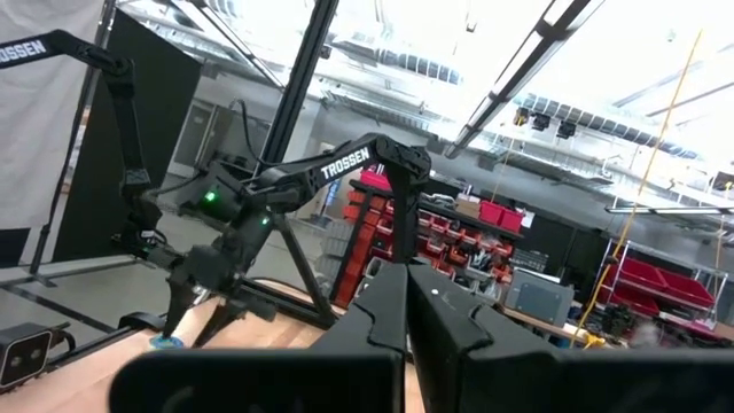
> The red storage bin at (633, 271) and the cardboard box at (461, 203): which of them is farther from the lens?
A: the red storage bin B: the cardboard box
A
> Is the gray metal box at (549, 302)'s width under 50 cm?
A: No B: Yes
B
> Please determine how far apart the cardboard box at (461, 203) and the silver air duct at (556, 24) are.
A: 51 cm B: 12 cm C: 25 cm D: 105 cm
D
